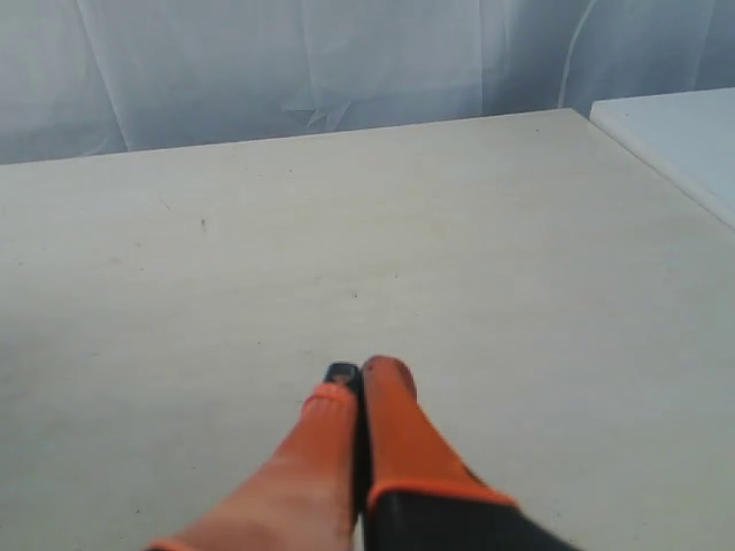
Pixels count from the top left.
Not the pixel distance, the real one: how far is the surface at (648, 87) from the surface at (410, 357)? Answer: Estimated: 61.1 cm.
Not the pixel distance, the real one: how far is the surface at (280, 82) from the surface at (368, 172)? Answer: Estimated: 21.0 cm.
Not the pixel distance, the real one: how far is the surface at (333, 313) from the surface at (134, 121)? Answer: Estimated: 46.6 cm.
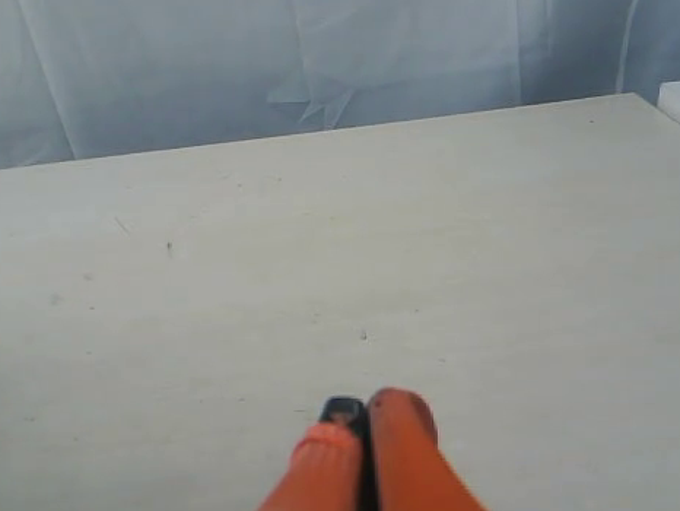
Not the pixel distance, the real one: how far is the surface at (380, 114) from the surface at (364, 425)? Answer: Estimated: 68.1 cm.
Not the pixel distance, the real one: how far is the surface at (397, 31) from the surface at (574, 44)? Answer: Estimated: 18.5 cm.
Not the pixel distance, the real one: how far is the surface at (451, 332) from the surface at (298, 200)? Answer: Estimated: 20.4 cm.
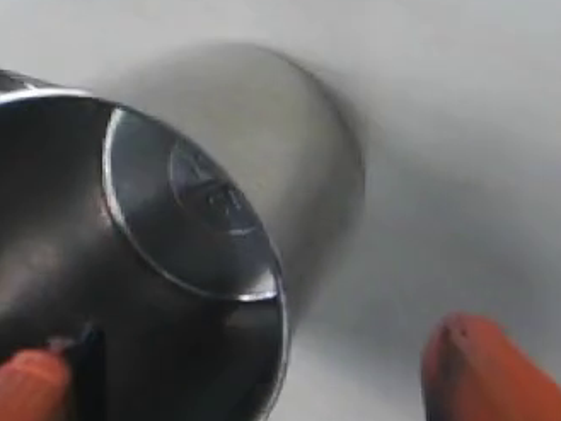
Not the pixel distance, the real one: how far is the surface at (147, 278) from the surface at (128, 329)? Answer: Estimated: 2.4 cm.
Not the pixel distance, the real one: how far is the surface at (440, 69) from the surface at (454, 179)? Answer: Estimated: 2.9 cm.
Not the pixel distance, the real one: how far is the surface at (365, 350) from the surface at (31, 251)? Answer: Estimated: 9.5 cm.
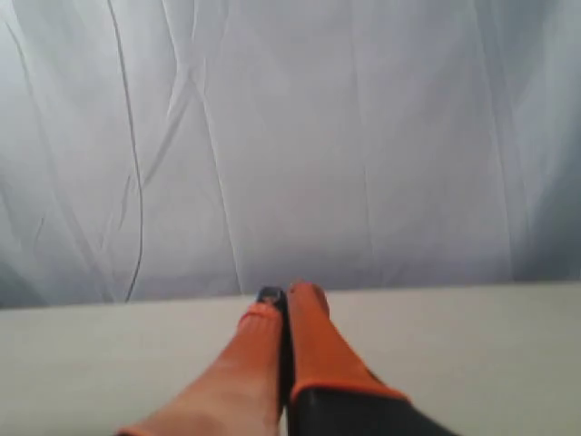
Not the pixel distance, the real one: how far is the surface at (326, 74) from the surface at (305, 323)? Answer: Estimated: 63.6 cm.
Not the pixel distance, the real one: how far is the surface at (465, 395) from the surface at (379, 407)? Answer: Estimated: 48.6 cm.
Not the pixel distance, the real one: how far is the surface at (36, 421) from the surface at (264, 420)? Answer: Estimated: 59.3 cm.
